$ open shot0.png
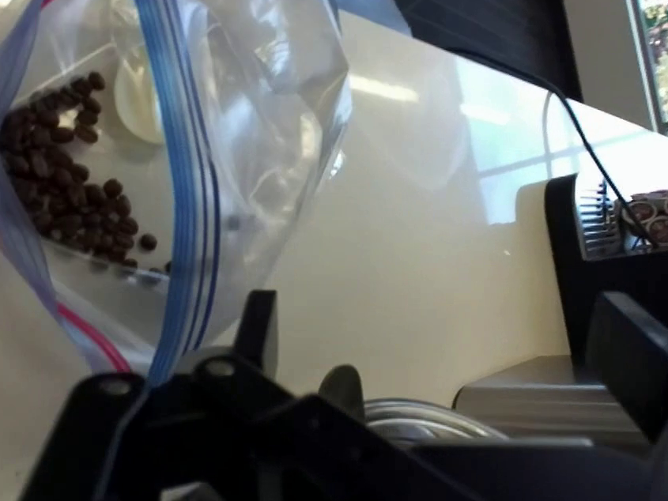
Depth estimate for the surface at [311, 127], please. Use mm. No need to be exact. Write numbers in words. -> two hundred sixty-three millimetres
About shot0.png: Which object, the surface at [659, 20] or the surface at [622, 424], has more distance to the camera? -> the surface at [659, 20]
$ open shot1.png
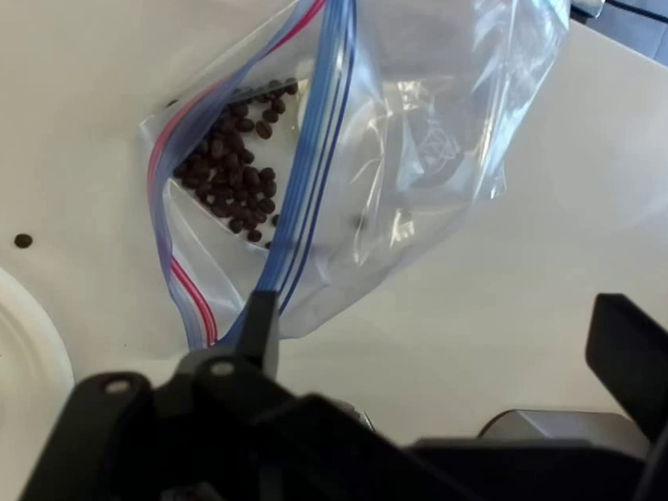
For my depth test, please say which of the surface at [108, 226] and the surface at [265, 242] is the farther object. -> the surface at [265, 242]
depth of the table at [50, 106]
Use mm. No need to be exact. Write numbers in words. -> two hundred seventy-eight millimetres
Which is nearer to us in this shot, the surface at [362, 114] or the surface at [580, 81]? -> the surface at [362, 114]
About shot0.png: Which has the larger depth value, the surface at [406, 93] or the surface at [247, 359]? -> the surface at [406, 93]
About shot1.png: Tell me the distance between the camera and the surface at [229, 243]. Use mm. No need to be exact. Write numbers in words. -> three hundred fifty millimetres
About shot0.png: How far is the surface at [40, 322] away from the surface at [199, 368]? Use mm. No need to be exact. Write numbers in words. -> one hundred seventy millimetres
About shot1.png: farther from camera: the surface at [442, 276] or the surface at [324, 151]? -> the surface at [442, 276]
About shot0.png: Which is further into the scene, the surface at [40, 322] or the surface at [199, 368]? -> the surface at [40, 322]
